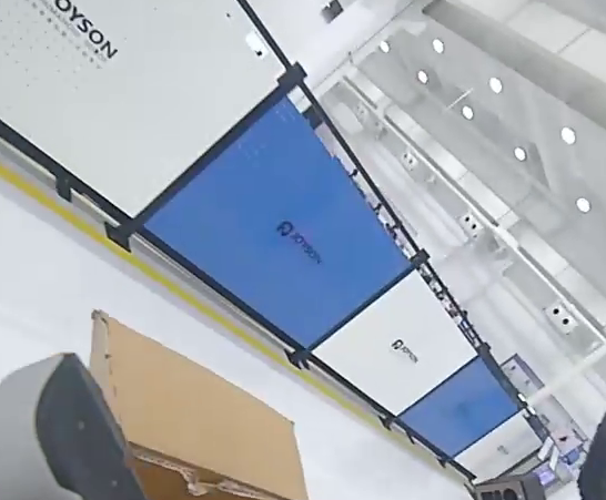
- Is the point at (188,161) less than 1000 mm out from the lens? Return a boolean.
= false
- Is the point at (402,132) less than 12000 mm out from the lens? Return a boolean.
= true
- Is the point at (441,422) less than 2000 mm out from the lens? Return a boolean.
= false
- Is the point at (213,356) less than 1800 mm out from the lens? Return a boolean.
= false
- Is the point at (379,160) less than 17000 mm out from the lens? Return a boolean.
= true
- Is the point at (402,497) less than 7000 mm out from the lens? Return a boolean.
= true
